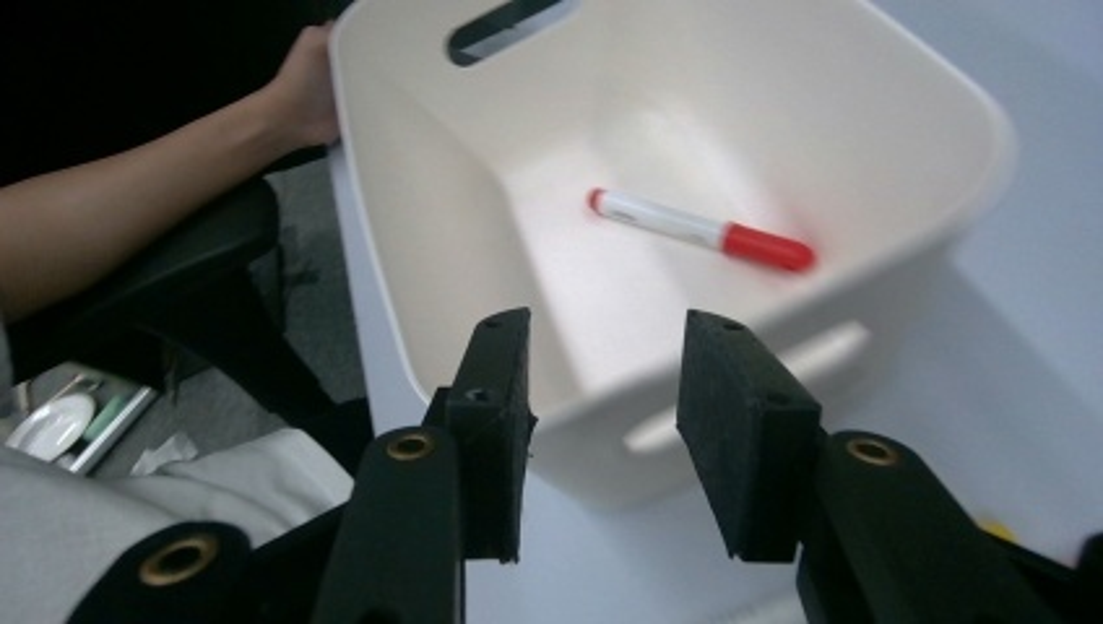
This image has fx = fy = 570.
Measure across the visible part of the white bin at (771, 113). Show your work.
Actual size: about 17.1 cm
Edge pixels: (365, 252), (945, 252)
Size in the image = 945 - 365 = 580 px
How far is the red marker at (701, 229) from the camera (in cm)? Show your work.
Actual size: about 13.3 cm
Edge pixels: (588, 197), (813, 262)
Size in the image = sqrt((813 - 588)^2 + (262 - 197)^2) = 234 px
Depth = focal length * actual size / size in the image = 570 * 13.3 / 234 = 32.4 cm
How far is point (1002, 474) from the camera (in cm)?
23.4
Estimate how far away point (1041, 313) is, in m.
0.26
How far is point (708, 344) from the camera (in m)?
0.09
